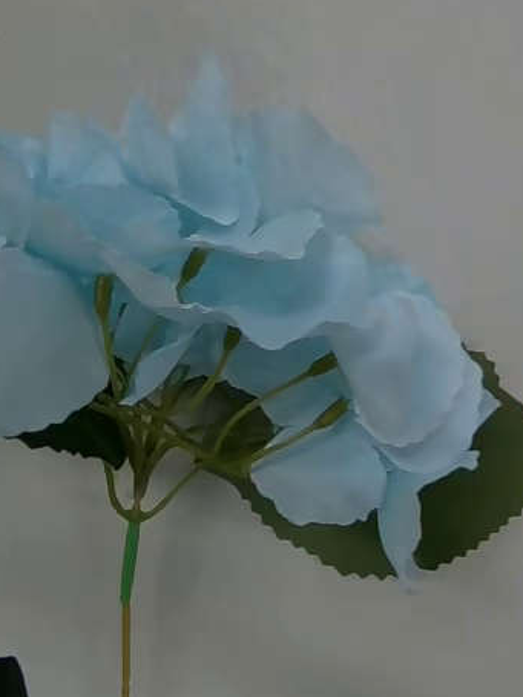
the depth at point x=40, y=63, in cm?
Point x=40, y=63 sits about 19.1 centimetres away.

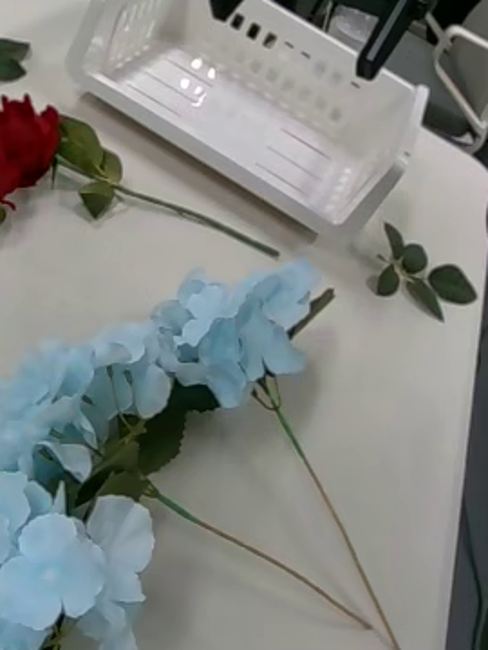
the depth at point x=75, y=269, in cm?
Point x=75, y=269 sits about 58.7 centimetres away.

